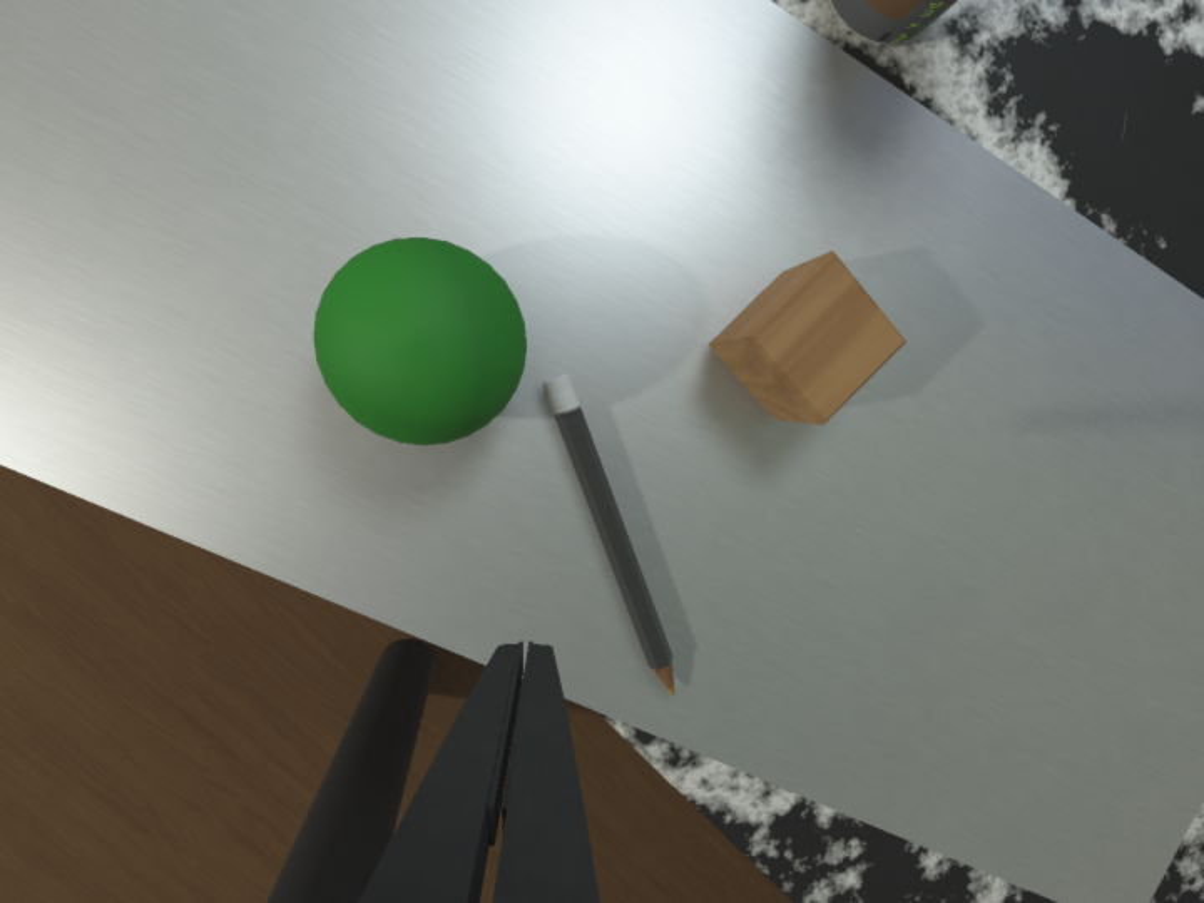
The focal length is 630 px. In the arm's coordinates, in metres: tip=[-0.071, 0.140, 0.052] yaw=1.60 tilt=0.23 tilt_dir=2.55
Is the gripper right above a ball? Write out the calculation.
Ball: pixel (420, 340)
Where the gripper would land: (513, 507)
Gap right in the image ≈ -0.026 m
Gap up in the image ≈ 0.060 m
Image right, in the arm's axes = (cos(yaw), sin(yaw)) = (cos(1.60), sin(1.60)) = (-0.029, 1.000)
Image up, in the arm's axes = (-sin(yaw), cos(yaw)) = (-1.000, -0.029)
Move = gap right * image right + gap up * image up = -0.026 * (-0.029, 1.000) + 0.060 * (-1.000, -0.029) = (-0.059, -0.028) m
New position = tip + move = (-0.071, 0.140) + (-0.059, -0.028) = (-0.130, 0.112) m
Length of the move = sqrt((-0.059)^2 + (-0.028)^2) = 0.065 m
Lined up (within 0.02 m)? 0.065 >= 0.02, so no
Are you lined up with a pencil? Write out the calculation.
Pencil: pixel (611, 525)
Where the gripper would land: (513, 507)
Gap right in the image ≈ 0.038 m
Gap up in the image ≈ -0.006 m
Image right, in the arm's axes = (cos(yaw), sin(yaw)) = (cos(1.60), sin(1.60)) = (-0.029, 1.000)
Image up, in the arm's axes = (-sin(yaw), cos(yaw)) = (-1.000, -0.029)
Move = gap right * image right + gap up * image up = 0.038 * (-0.029, 1.000) + (-0.006) * (-1.000, -0.029) = (0.005, 0.038) m
New position = tip + move = (-0.071, 0.140) + (0.005, 0.038) = (-0.066, 0.178) m
Length of the move = sqrt(0.005^2 + 0.038^2) = 0.038 m
Lined up (within 0.02 m)? 0.038 >= 0.02, so no
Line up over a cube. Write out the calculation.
Cube: pixel (808, 341)
Where the gripper would land: (513, 507)
Gap right in the image ≈ 0.101 m
Gap up in the image ≈ 0.065 m
Image right, in the arm's axes = (cos(yaw), sin(yaw)) = (cos(1.60), sin(1.60)) = (-0.029, 1.000)
Image up, in the arm's axes = (-sin(yaw), cos(yaw)) = (-1.000, -0.029)
Move = gap right * image right + gap up * image up = 0.101 * (-0.029, 1.000) + 0.065 * (-1.000, -0.029) = (-0.068, 0.099) m
New position = tip + move = (-0.071, 0.140) + (-0.068, 0.099) = (-0.139, 0.239) m
Length of the move = sqrt((-0.068)^2 + 0.099^2) = 0.120 m
Lined up already (within 0.02 m)? 0.120 >= 0.02, so no
